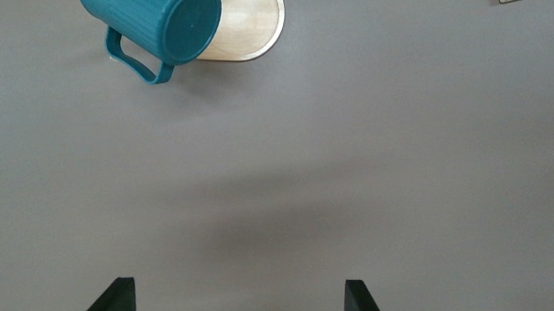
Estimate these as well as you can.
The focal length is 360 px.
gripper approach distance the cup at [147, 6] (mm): 117
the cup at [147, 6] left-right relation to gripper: left
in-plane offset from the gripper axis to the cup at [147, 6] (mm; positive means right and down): [-78, -162]
